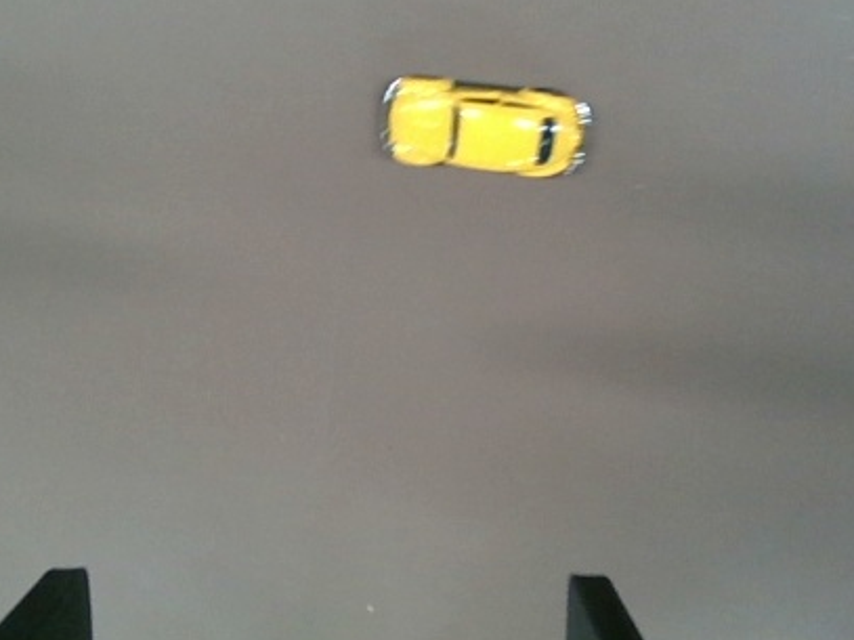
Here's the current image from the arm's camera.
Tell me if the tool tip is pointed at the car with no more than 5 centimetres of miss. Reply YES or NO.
NO.
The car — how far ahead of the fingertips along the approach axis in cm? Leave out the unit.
28.3
